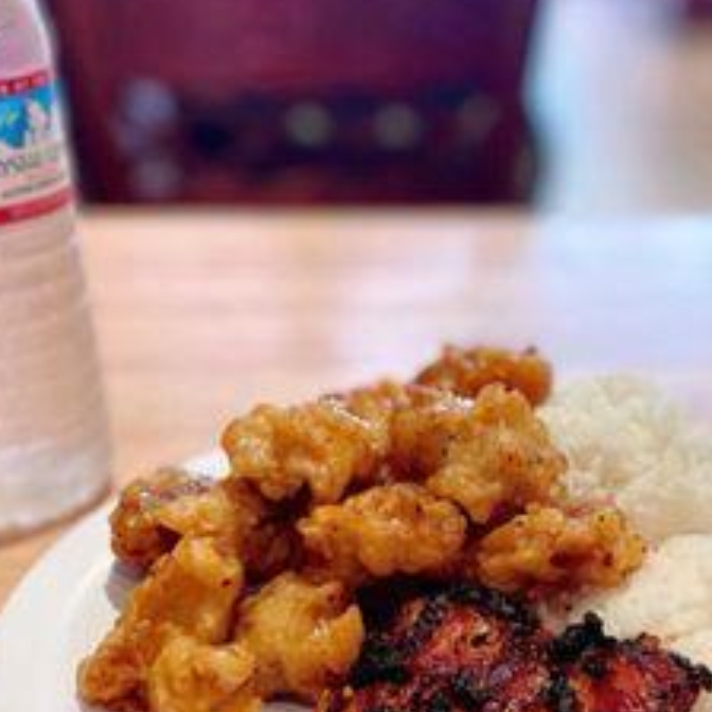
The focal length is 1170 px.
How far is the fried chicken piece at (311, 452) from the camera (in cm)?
32.9
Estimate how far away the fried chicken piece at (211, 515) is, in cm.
33.4
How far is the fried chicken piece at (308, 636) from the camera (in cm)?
31.3
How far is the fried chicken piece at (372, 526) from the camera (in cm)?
31.7
